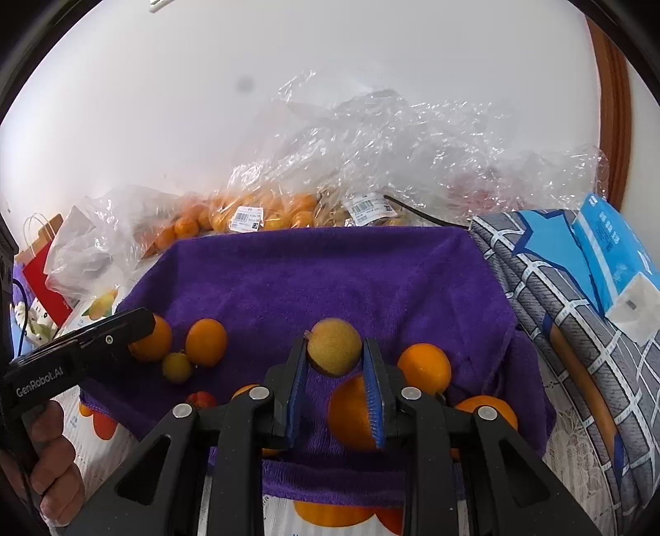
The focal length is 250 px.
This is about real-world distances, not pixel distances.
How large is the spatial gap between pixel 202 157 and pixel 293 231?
0.280 meters

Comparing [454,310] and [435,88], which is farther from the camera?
[435,88]

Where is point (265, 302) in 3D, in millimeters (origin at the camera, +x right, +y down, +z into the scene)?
(-62, 19, 217)

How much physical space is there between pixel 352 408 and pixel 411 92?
0.381 m

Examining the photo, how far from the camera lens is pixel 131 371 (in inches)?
6.34

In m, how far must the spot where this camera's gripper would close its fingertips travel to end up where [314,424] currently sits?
0.048

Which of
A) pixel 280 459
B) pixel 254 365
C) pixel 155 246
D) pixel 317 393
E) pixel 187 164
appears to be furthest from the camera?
pixel 187 164

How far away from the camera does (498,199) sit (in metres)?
0.252

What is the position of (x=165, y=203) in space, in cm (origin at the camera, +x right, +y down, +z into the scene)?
(-25.1, -11.3, 30.3)

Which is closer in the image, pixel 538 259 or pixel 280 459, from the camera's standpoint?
pixel 280 459

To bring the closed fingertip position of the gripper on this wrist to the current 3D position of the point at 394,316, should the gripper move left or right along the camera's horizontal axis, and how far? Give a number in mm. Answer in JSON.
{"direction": "right", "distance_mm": 42}

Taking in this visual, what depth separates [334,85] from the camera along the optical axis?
0.283m

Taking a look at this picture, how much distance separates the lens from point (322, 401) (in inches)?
5.55

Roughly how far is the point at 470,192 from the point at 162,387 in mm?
385

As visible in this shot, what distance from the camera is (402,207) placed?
267mm

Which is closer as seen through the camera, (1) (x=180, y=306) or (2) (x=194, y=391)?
(2) (x=194, y=391)

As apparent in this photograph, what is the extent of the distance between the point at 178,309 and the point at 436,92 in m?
0.428

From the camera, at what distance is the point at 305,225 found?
29.2 cm

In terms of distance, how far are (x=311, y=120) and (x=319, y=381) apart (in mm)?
334

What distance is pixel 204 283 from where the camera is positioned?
247mm

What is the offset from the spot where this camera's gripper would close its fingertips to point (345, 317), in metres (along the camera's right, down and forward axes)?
(0.007, -0.008, 0.063)

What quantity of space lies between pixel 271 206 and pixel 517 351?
0.984 feet

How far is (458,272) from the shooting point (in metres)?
0.195

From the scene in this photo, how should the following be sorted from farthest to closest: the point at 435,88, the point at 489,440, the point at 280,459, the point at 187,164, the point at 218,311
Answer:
the point at 187,164 → the point at 435,88 → the point at 218,311 → the point at 280,459 → the point at 489,440

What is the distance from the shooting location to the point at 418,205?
264 millimetres

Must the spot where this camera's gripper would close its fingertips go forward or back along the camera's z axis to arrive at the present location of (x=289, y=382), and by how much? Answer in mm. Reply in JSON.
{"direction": "back", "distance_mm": 45}

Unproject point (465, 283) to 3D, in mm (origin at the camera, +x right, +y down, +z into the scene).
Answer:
(104, 2, 182)
